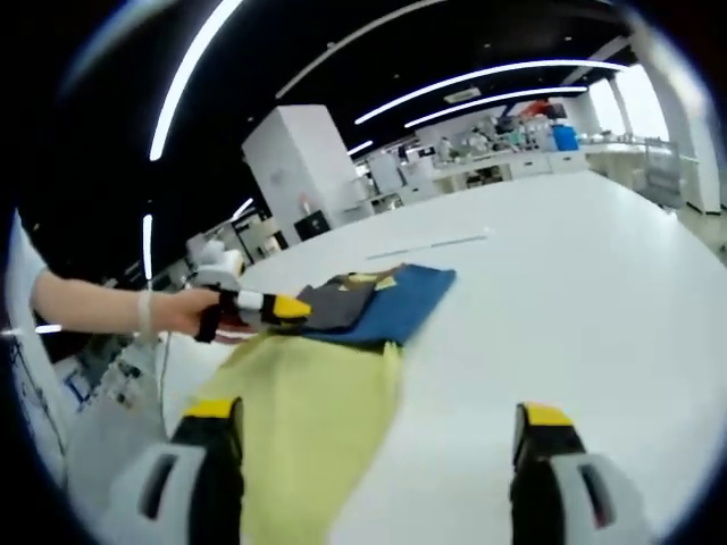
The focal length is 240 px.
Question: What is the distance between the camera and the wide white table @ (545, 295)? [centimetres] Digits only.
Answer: 20.8

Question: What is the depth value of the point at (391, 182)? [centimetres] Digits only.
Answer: 232.4

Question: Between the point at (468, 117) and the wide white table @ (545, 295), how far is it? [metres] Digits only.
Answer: 6.520

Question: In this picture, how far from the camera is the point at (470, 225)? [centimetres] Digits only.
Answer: 48.8

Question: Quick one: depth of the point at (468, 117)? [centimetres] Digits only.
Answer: 452.2

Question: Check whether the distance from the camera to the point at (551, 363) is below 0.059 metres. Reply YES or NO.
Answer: NO

